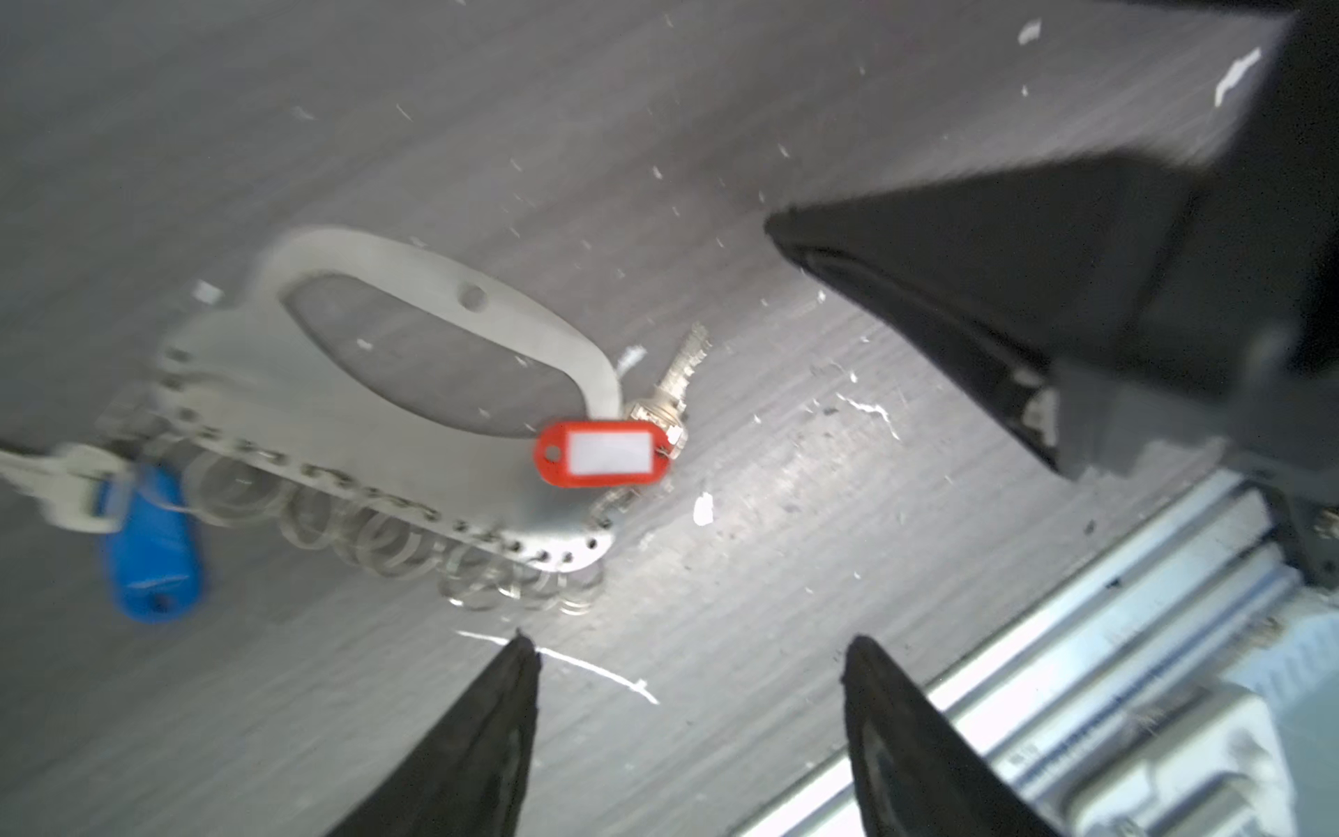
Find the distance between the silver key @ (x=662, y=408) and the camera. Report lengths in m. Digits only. 0.177
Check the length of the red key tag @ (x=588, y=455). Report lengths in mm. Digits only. 49
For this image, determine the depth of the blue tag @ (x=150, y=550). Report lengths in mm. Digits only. 148
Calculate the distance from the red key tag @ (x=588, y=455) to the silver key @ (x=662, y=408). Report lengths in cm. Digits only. 3.2
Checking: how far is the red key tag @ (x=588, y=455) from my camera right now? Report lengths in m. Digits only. 0.170
